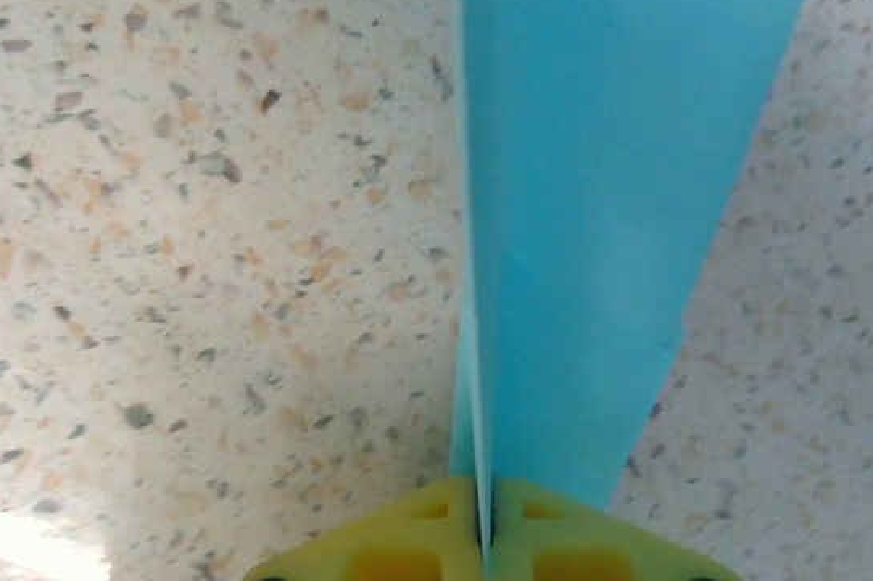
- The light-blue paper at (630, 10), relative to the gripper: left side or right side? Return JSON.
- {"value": "right"}
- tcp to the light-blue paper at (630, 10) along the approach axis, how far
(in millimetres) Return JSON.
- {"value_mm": 45}
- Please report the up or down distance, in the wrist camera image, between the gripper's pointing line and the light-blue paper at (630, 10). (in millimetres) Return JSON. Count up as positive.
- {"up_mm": 66}
